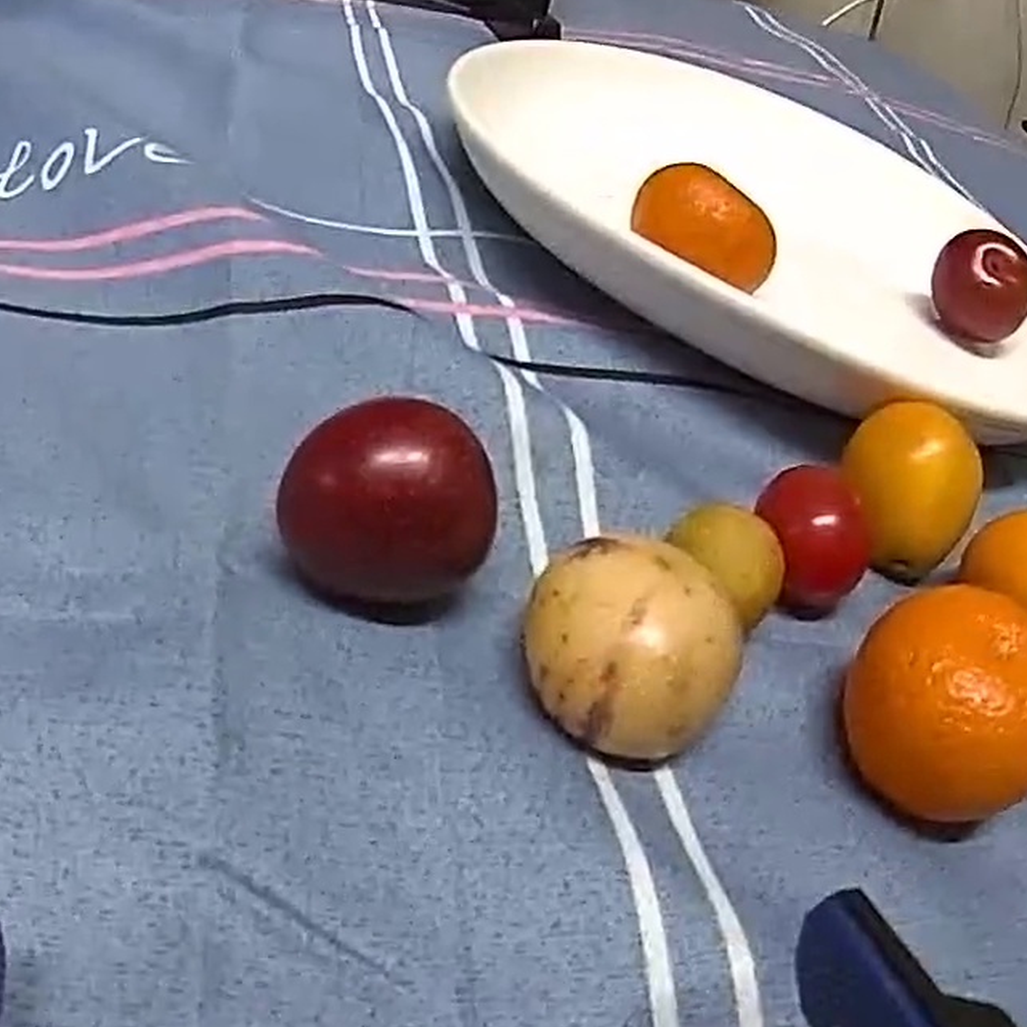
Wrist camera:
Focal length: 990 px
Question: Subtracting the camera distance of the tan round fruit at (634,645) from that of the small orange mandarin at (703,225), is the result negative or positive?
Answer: Positive.

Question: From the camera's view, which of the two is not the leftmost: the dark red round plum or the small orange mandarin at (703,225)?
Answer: The small orange mandarin.

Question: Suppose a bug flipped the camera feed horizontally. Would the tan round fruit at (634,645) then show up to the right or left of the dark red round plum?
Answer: Left.

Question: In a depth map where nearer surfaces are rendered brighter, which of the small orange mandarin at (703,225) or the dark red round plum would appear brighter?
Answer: The dark red round plum.

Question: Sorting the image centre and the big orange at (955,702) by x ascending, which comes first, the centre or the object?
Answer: The centre.

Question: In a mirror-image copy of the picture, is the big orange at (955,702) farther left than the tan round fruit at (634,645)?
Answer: Yes.

